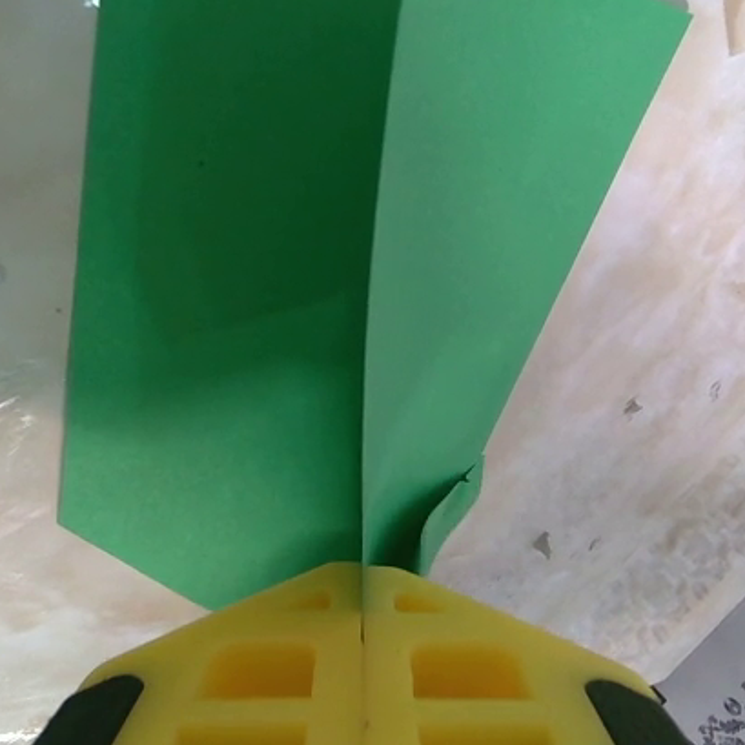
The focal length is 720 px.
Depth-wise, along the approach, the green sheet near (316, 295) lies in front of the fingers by 1in.
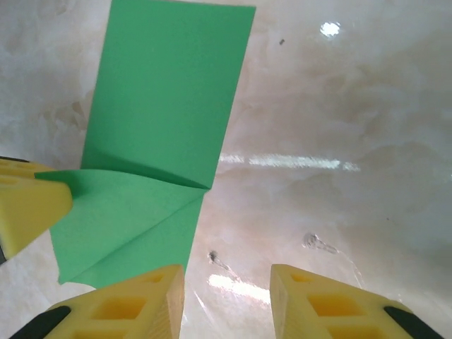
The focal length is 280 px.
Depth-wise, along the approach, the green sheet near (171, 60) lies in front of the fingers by 4in.
